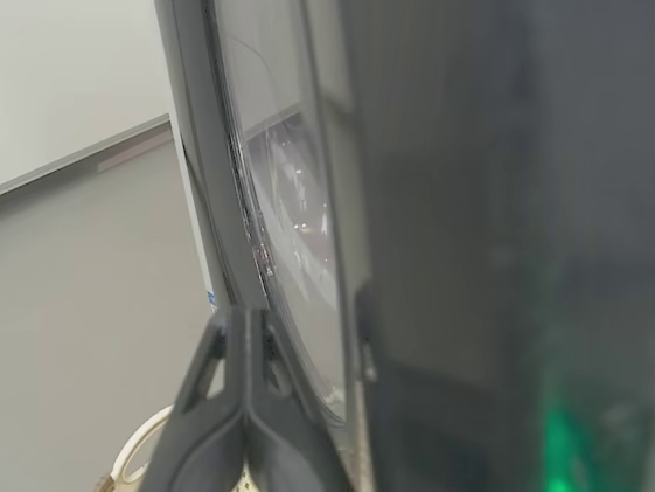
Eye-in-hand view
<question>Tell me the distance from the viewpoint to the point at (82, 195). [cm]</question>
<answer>That's 106.1 cm.</answer>
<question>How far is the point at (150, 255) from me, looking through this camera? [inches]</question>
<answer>The point at (150, 255) sits about 37.1 in away.</answer>
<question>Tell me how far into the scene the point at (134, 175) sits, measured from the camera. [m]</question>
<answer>Around 1.110 m.</answer>
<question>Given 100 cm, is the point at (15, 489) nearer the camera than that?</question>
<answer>Yep</answer>
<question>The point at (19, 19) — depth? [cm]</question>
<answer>It's about 86.7 cm away.</answer>
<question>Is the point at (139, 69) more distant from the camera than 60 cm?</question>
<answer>Yep</answer>
